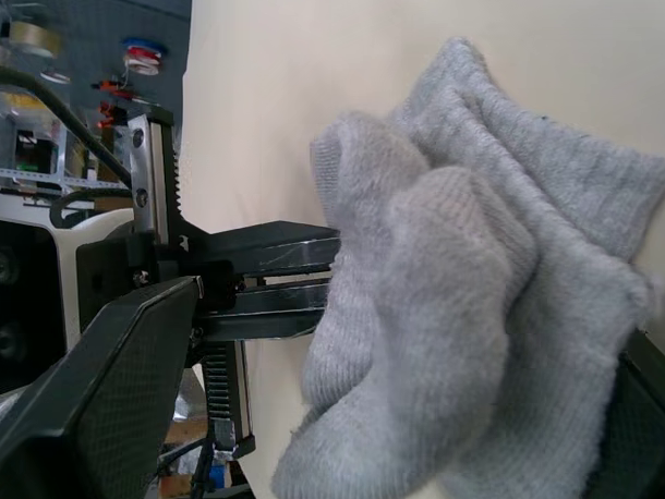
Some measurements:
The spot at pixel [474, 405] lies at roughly 62 mm from the camera.
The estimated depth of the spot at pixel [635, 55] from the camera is 75 mm.
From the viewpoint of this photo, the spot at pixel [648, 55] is 74 mm away.
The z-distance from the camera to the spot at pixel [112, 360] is 63 mm.
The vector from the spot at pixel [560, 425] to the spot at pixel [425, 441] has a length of 24 mm.
